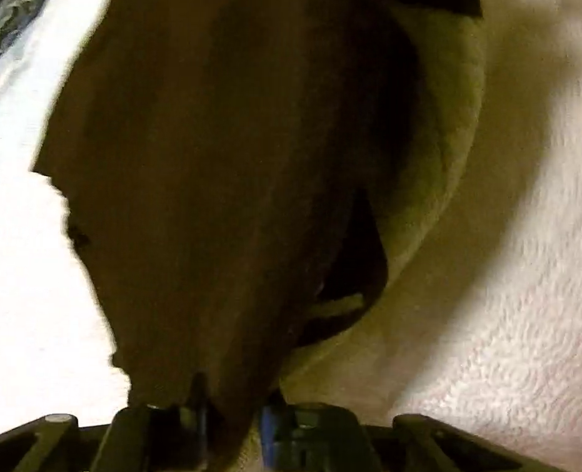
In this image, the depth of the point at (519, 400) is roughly 14.4 cm.
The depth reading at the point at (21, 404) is 31.4 cm.
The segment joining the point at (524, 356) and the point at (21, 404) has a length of 36.2 cm.
